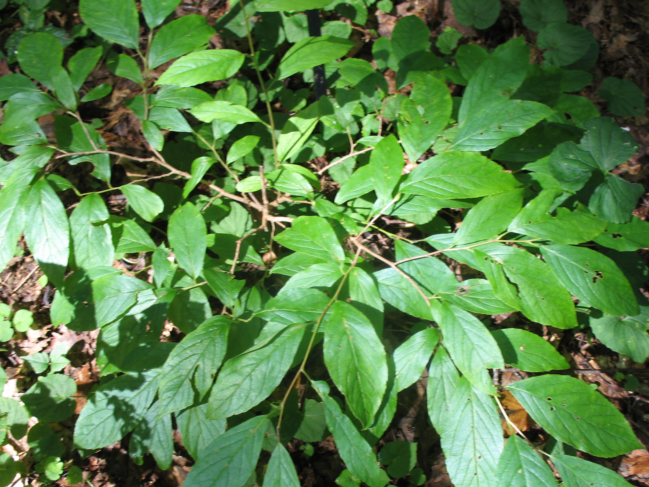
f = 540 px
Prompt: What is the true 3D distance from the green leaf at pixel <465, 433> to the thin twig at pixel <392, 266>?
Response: 13.2 cm.

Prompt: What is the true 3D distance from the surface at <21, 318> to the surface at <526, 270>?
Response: 53.5 cm.

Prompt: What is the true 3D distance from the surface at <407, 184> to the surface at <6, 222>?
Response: 31.3 cm.

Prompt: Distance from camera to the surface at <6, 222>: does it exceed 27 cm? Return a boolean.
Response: True

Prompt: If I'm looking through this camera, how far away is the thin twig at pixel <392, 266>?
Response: 40.7 cm.

